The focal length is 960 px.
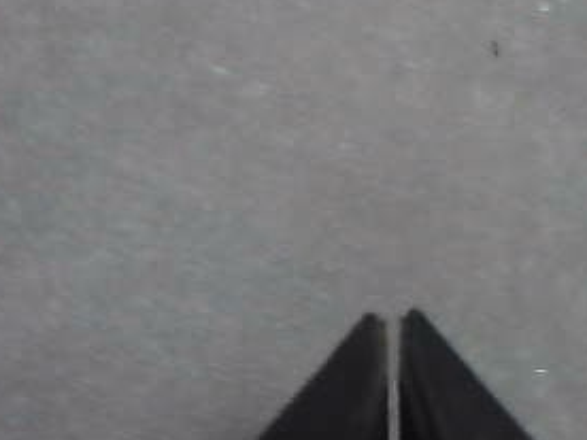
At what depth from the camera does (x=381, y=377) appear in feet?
0.349

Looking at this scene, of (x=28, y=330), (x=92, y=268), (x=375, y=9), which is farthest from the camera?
(x=375, y=9)

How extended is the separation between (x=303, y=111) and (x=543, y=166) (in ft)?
0.364

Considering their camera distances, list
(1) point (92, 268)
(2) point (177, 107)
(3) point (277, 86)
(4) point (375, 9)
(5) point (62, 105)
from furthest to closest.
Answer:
1. (4) point (375, 9)
2. (3) point (277, 86)
3. (2) point (177, 107)
4. (5) point (62, 105)
5. (1) point (92, 268)

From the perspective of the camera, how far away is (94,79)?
1.097 ft

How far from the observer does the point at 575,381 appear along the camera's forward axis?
31.4cm

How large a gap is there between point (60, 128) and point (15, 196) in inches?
1.39

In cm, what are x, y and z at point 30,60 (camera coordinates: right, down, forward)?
(-8.7, -5.4, 32.9)

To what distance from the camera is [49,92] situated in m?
0.321

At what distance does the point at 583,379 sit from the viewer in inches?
12.49

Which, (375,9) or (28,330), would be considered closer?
(28,330)

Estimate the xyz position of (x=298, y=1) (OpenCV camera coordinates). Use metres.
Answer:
(0.002, -0.099, 0.429)

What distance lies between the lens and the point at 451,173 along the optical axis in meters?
0.375

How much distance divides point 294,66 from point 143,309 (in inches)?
5.89

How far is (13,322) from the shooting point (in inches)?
9.99

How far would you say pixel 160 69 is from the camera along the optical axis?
353mm

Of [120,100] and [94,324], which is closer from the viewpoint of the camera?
[94,324]

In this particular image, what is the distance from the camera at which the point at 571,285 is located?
350 mm

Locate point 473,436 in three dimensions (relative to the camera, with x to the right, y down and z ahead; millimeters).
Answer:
(17, 20, 91)

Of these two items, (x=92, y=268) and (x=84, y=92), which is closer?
(x=92, y=268)

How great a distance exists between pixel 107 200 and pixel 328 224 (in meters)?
0.073

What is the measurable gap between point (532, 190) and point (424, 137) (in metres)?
0.050

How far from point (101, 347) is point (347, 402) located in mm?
168
